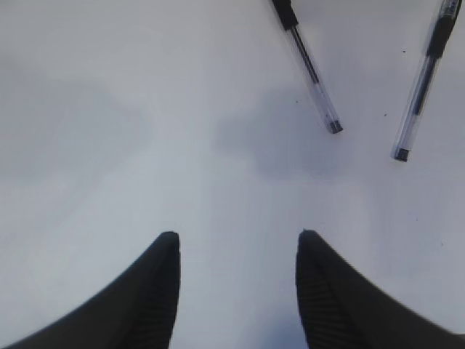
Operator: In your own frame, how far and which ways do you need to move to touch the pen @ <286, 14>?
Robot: 1 in right; 3 in up; 7 in forward
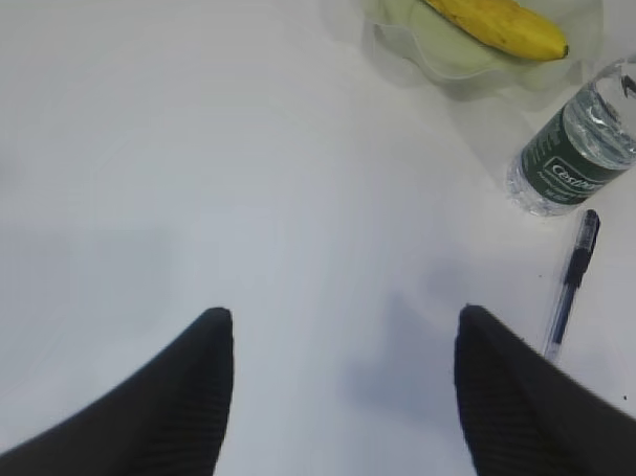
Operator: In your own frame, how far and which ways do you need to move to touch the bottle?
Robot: 6 in right; 0 in up; 8 in forward
